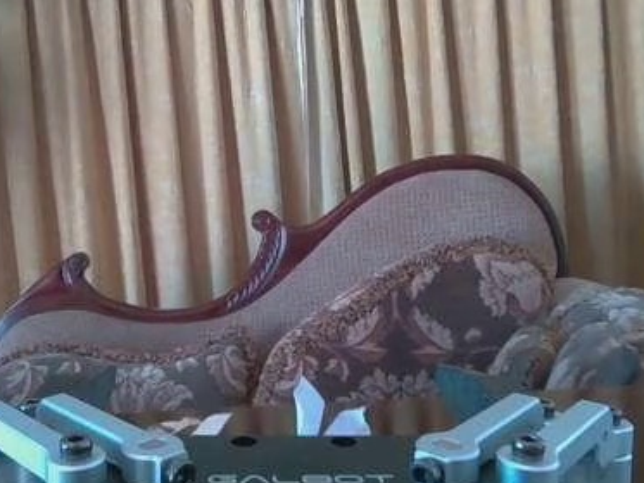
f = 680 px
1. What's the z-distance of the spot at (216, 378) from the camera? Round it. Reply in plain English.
The spot at (216, 378) appears at a camera distance of 1.7 meters.
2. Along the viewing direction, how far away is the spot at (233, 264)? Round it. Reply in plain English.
The spot at (233, 264) appears at a camera distance of 2.5 meters.
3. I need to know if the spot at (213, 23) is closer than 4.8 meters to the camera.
yep
